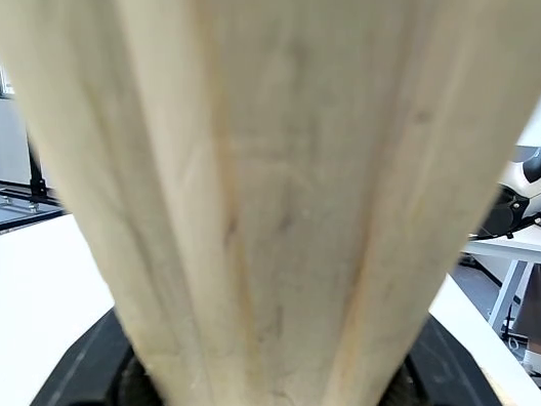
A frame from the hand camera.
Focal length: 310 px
What depth does the camera see the leg seen at x=279, y=168 at? Answer: About 3.7 centimeters.
Distance between the point at x=227, y=172 and the leg seen at x=279, y=168 please Answer: About 0.6 centimeters.
dist the point at x=467, y=315 to the point at x=351, y=154? Answer: About 39.4 centimeters.
Roughly how far is the point at x=23, y=334 from the point at x=76, y=94 in the actual scene? Answer: About 33.6 centimeters.
Depth check: is the point at x=467, y=315 in front of the point at x=76, y=94 from the camera's point of view? (Y/N) Answer: N.
What's the z-distance of the point at x=23, y=334 from the camera? Answer: About 27.2 centimeters.
In this picture, how far from the camera is the point at x=351, y=154? Answer: About 3.6 centimeters.
